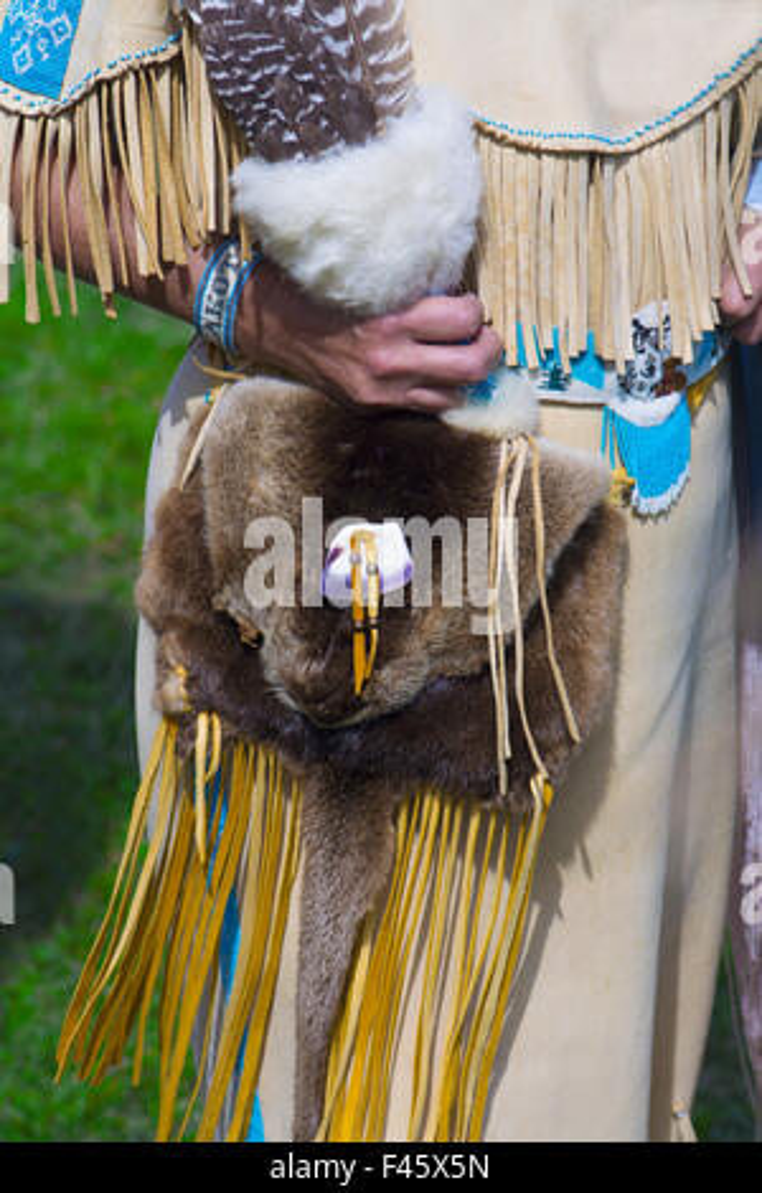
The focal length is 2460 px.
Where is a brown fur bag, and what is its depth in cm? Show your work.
Location: (344, 750)
Edges: (245, 1130), (427, 422)
Span in the image = sqrt((427 - 245)^2 + (1130 - 422)^2) = 731 px
Physical span: about 40.2 cm
Depth = focal length * physical span / span in the image = 2460 * 40.2 / 731 = 135.3 cm
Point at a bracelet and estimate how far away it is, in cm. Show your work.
Location: (222, 295)
Edges: (212, 341), (232, 239)
Span in the image = sqrt((232 - 212)^2 + (341 - 239)^2) = 104 px
Physical span: about 5.6 cm
Depth = focal length * physical span / span in the image = 2460 * 5.6 / 104 = 132.5 cm
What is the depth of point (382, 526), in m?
1.305
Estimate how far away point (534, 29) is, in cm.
130.0
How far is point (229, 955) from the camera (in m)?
1.436
